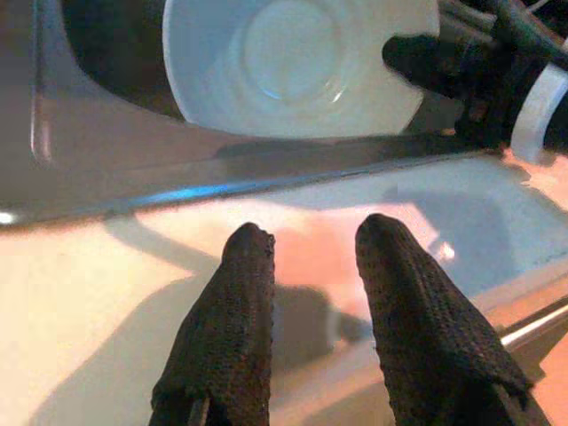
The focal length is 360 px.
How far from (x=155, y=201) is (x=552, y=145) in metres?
0.18

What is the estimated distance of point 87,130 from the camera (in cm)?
14.7

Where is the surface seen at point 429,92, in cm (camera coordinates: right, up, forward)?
(9.3, 8.0, 23.0)

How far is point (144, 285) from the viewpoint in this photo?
0.11m

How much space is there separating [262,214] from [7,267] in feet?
0.27

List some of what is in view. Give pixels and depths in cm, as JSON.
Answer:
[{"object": "white bowl", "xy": [292, 62], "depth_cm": 23.9}]

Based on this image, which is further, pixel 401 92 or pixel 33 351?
pixel 401 92

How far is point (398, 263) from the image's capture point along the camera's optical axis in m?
0.08

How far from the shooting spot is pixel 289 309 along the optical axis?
0.12 meters

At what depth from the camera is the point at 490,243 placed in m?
0.17

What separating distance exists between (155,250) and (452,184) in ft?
0.47

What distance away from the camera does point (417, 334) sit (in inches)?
2.52

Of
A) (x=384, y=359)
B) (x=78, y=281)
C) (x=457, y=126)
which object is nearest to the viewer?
(x=384, y=359)

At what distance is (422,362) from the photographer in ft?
0.20

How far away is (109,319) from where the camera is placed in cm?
10.1

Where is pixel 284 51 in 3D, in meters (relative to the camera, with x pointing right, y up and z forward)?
(-0.001, 0.109, 0.236)

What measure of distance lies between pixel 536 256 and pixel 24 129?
0.751 feet

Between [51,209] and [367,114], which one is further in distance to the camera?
[367,114]
